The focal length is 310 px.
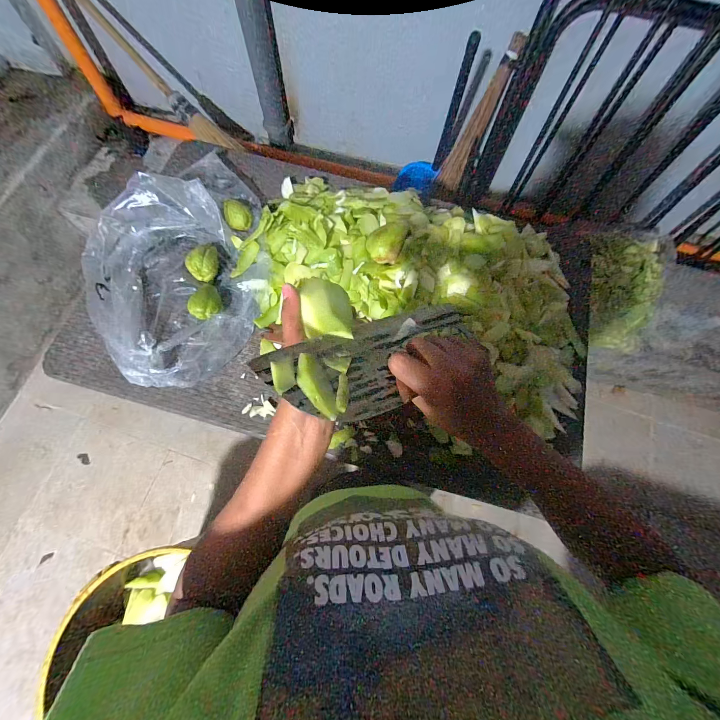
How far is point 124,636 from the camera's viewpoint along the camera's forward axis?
22.7cm

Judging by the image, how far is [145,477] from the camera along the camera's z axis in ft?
4.160

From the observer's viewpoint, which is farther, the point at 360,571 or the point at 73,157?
the point at 73,157

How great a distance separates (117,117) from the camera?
1343 millimetres

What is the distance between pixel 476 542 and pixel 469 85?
135.0 cm

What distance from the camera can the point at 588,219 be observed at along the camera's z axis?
1.095 metres

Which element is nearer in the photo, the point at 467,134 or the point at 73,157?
the point at 467,134

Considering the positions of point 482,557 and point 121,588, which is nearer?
point 482,557

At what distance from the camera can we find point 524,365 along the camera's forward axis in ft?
2.152

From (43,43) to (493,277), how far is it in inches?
74.60

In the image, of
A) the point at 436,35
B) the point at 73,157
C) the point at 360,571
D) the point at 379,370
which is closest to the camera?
the point at 360,571

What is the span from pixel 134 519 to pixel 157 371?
3.140 feet

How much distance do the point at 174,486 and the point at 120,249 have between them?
97.7 centimetres

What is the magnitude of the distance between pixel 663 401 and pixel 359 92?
1814mm

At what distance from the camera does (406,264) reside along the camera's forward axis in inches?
27.02

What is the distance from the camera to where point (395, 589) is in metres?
0.213

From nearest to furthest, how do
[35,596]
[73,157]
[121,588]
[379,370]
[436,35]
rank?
1. [379,370]
2. [121,588]
3. [436,35]
4. [35,596]
5. [73,157]

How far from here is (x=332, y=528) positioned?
0.808 feet

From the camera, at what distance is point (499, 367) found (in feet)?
2.162

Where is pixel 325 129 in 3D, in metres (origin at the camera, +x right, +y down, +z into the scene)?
(-0.147, -0.971, 1.307)

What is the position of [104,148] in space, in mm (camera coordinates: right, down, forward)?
(-1117, -922, 1354)

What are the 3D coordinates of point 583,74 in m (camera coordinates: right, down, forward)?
(0.643, -0.820, 0.891)

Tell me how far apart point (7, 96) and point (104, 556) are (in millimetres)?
1859
